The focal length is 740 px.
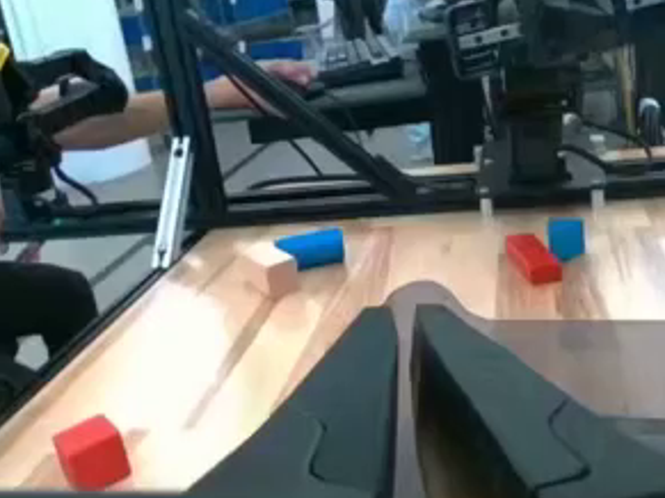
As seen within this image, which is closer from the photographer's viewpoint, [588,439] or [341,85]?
[588,439]

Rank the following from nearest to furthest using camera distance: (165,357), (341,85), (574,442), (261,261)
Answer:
(574,442) < (165,357) < (261,261) < (341,85)

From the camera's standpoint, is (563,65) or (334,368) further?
(563,65)

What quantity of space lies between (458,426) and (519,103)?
677 millimetres

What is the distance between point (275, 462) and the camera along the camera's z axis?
0.06 meters

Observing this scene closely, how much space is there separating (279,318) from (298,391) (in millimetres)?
516

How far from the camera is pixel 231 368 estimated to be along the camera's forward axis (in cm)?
52.7

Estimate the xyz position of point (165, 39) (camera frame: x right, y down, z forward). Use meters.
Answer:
(-0.172, -0.217, 0.757)

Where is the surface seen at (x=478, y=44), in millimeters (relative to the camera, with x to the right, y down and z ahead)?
(111, -155, 553)

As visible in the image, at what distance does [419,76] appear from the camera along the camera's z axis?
115.5 cm

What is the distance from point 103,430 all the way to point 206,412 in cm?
7.7

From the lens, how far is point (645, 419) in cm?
40.3

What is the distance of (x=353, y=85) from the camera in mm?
1181

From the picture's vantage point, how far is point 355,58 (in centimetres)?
128.0

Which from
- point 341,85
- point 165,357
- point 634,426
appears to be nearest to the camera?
point 634,426

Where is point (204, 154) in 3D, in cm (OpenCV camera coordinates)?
(-13.9, -10.4, 80.6)

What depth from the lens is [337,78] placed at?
120.3 cm

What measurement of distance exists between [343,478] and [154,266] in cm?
70.2

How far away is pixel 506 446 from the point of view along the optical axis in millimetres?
65

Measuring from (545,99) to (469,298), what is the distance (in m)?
0.25

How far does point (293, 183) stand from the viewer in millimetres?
884

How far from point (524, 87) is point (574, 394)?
36.6 cm

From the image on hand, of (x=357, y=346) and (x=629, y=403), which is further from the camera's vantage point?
(x=629, y=403)
